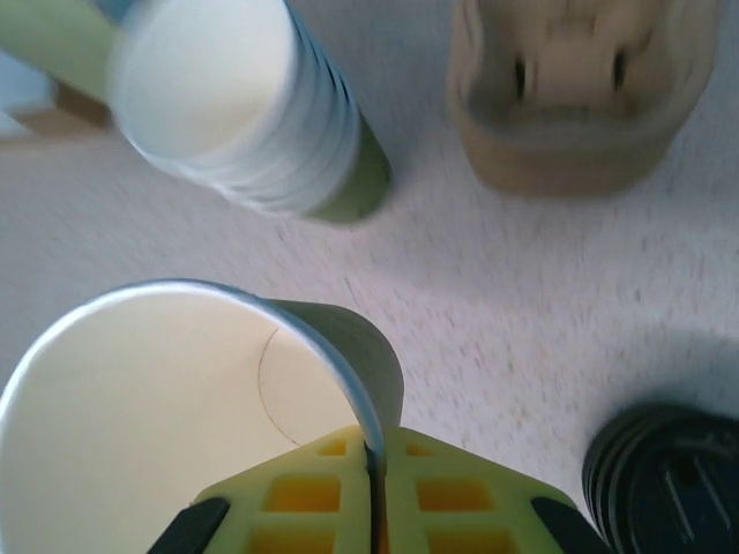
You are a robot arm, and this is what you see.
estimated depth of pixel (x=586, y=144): 18.7 centimetres
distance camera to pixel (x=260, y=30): 18.2 centimetres
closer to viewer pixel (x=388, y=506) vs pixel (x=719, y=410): pixel (x=388, y=506)
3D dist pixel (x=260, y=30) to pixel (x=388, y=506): 18.5 centimetres
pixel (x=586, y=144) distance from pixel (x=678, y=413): 14.4 centimetres
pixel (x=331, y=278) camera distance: 34.2 centimetres
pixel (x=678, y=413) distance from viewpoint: 22.4 centimetres
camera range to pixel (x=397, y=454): 7.6 centimetres
